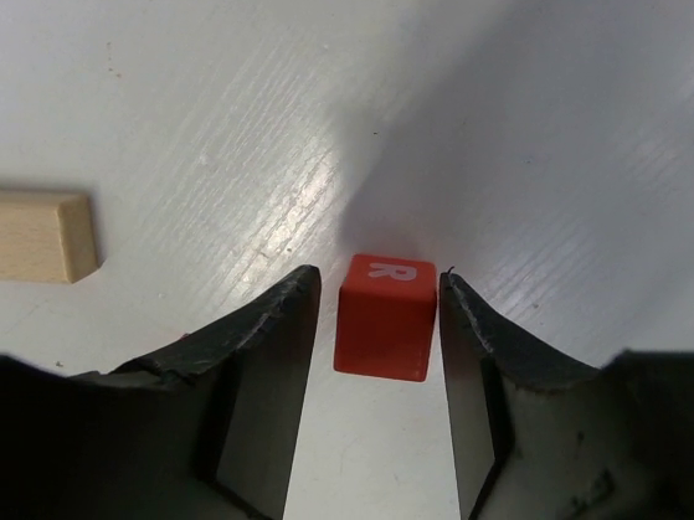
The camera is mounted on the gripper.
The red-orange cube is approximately 2.8 centimeters in width.
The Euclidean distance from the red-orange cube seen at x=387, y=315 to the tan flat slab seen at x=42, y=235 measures 11.8 centimeters.
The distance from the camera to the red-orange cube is 14.0 centimeters.
